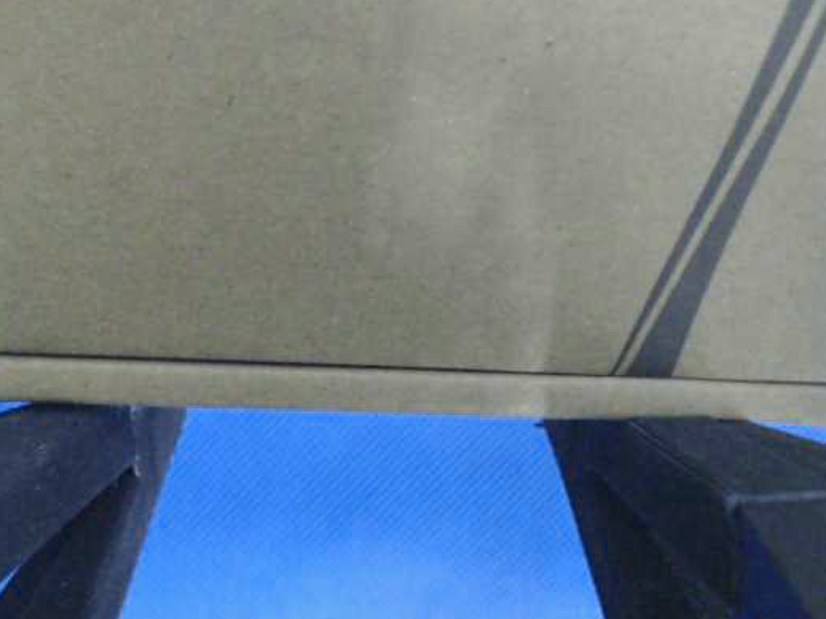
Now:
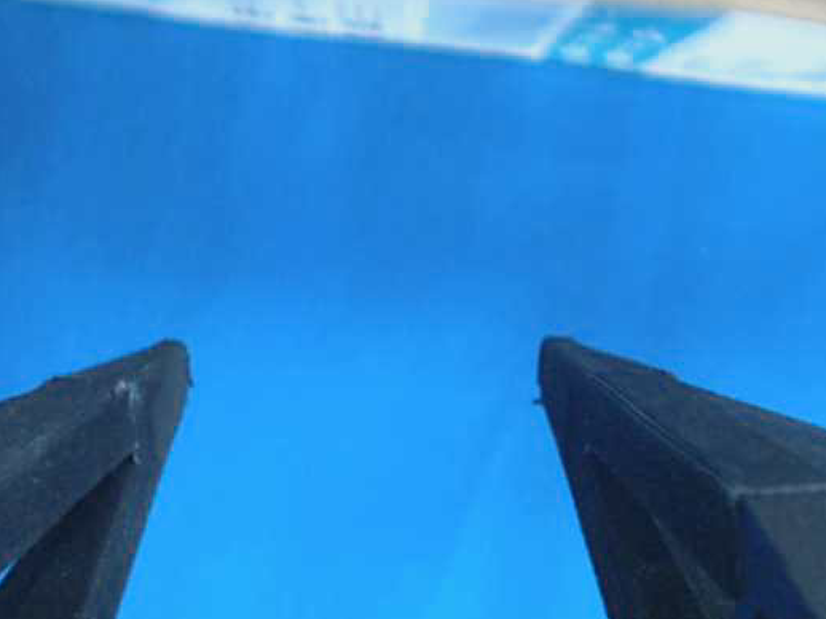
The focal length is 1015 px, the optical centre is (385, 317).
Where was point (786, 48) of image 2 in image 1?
hidden
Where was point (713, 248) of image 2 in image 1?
hidden
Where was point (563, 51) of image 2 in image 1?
hidden
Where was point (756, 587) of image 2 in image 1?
on the gripper
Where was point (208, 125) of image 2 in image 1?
hidden
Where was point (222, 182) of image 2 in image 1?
hidden
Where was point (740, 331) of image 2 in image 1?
hidden
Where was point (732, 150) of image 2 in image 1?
hidden
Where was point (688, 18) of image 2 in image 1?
hidden
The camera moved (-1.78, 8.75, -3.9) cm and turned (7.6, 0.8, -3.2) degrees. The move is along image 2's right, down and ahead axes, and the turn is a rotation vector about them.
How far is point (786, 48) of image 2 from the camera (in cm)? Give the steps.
Same point in image 1: hidden, so can't triangulate
Depth ≈ 18.0 cm
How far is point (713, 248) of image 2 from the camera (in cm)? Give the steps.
Same point in image 1: hidden, so can't triangulate
Depth ≈ 23.3 cm
